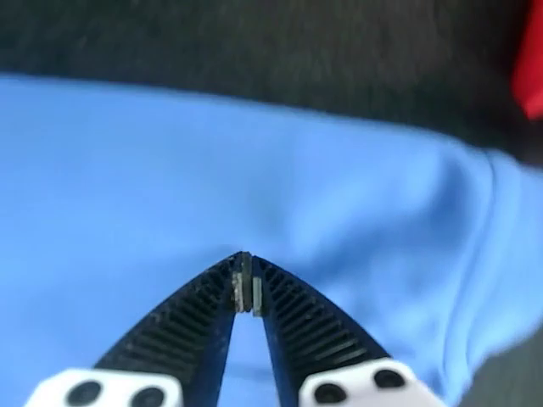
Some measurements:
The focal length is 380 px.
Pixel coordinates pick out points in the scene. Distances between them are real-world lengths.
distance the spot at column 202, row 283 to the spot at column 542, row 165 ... 118 mm
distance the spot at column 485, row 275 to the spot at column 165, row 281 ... 115 mm
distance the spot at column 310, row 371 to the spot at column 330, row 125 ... 76 mm
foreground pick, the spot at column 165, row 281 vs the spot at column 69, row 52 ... the spot at column 69, row 52
